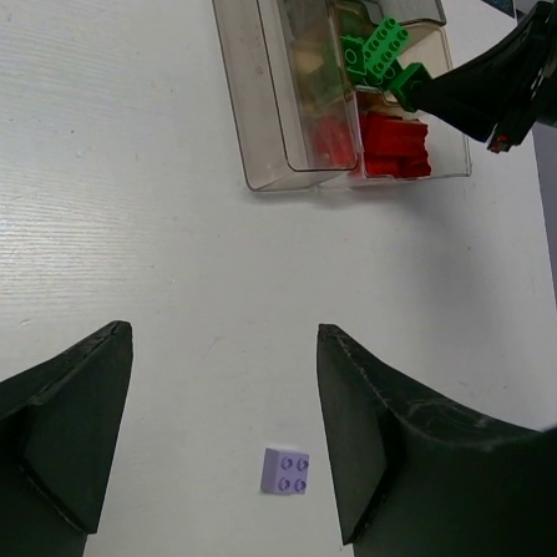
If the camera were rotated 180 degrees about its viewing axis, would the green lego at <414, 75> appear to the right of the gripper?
No
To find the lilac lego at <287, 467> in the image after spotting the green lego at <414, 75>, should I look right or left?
Left
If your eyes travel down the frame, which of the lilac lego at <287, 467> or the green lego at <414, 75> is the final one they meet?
The lilac lego
